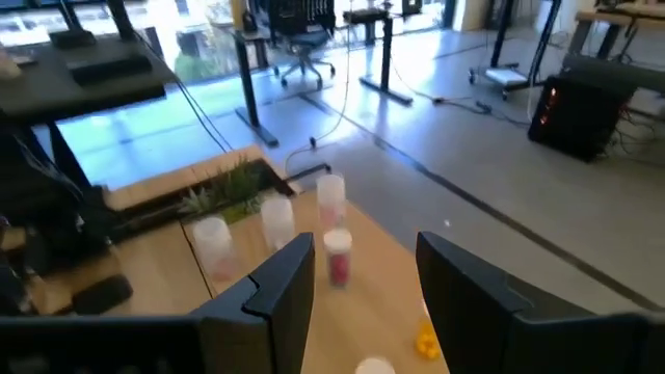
In camera coordinates, the surface at column 489, row 138 has a depth of 2.56 metres.
Of the surface at column 624, row 243 and the surface at column 278, row 48, the camera is farther from the surface at column 278, row 48.
The real-world distance between the surface at column 584, row 265 and the surface at column 104, row 44 is approximately 2.14 metres.
Looking through the camera, the surface at column 584, row 265 is about 1.57 metres away.
From the lens, the surface at column 202, row 47 is about 3.36 metres away.
In camera coordinates, the surface at column 104, row 44 has a depth of 1.06 metres.
